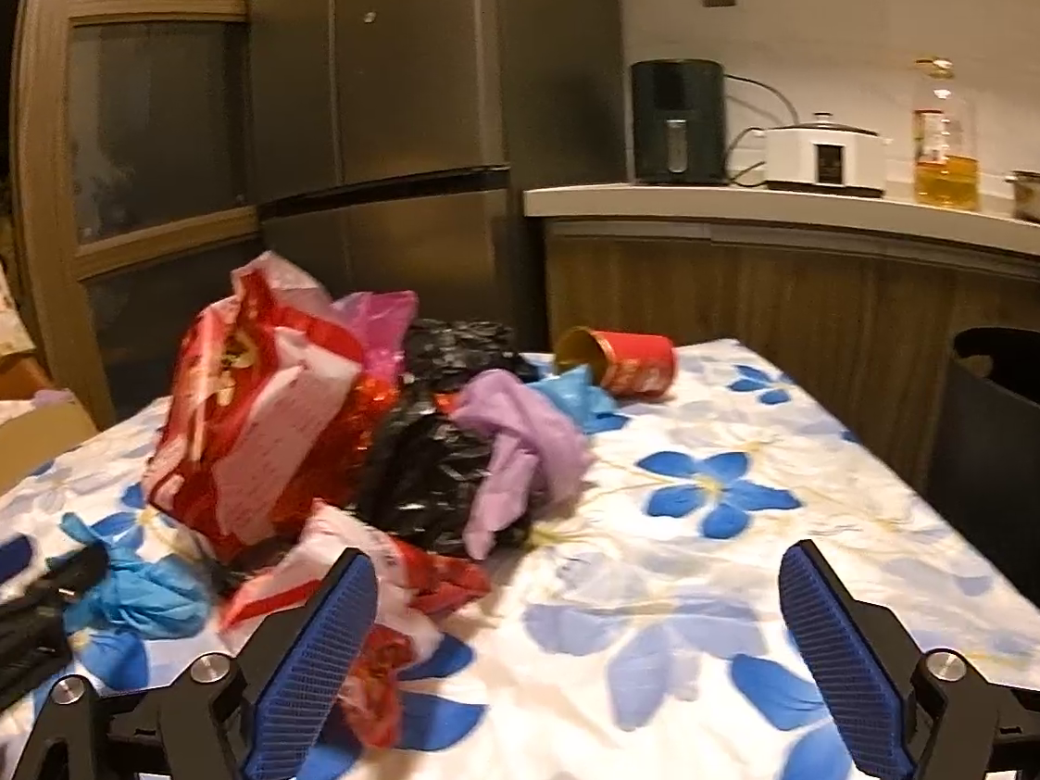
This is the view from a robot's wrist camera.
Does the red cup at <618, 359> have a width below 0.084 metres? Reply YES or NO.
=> YES.
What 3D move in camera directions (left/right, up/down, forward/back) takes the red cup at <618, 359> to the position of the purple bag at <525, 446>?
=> Left by 0.056 metres, down by 0.054 metres, back by 0.131 metres.
